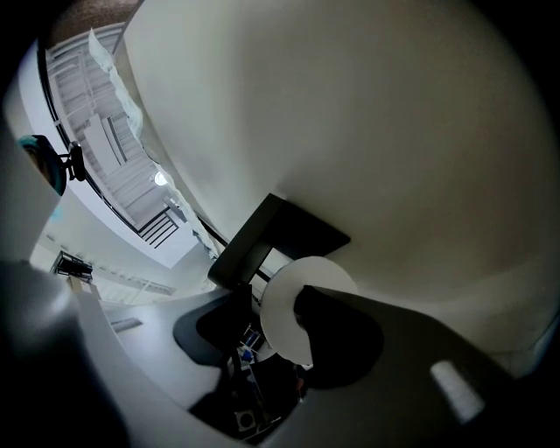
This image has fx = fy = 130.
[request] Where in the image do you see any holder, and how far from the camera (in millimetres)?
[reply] column 267, row 230, 123 mm
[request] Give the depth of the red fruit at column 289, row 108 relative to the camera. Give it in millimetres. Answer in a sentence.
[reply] I can't answer that: there isn't a red fruit in the photo.
